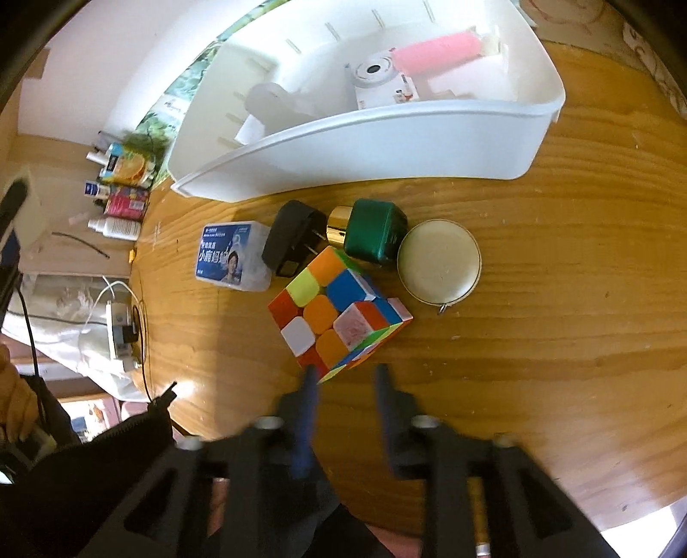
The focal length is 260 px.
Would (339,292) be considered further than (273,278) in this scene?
No

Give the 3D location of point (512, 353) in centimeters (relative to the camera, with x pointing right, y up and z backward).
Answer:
(10.5, -3.2, -14.4)

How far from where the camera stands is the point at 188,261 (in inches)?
12.18

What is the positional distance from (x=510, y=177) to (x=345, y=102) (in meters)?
0.166

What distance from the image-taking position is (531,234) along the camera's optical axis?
137 mm

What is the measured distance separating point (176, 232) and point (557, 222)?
1.491ft

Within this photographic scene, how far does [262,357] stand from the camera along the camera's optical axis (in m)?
0.238

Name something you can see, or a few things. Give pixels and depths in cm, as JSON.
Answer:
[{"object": "white bin", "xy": [429, 142], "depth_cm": 11.6}, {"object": "tissue pack", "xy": [232, 255], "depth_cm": 21.1}, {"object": "desk", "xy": [558, 300], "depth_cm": 12.9}, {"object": "puzzle cube", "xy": [337, 307], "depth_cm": 13.8}]

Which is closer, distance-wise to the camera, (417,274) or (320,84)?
(417,274)

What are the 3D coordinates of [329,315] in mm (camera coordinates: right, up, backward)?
(-9, -6, -139)

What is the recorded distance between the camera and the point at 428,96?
0.162 meters

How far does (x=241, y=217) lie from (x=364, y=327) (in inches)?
8.11

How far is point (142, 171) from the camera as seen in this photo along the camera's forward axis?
377mm

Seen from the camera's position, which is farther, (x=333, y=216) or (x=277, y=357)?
(x=277, y=357)

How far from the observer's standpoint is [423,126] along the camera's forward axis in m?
0.101

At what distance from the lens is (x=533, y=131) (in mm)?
81

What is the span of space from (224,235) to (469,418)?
248 mm

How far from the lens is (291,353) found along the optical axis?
0.222m
